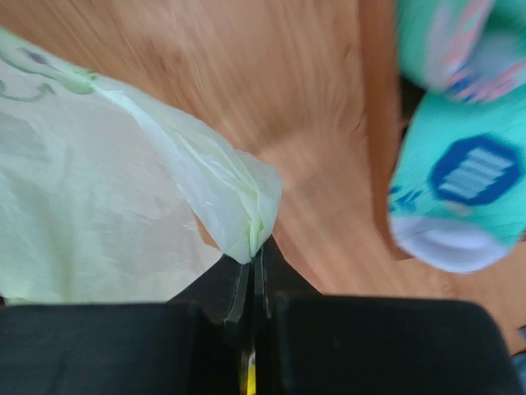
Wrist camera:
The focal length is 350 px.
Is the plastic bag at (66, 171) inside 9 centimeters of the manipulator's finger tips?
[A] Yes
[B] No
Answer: B
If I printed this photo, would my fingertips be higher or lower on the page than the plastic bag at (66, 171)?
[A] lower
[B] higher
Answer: A
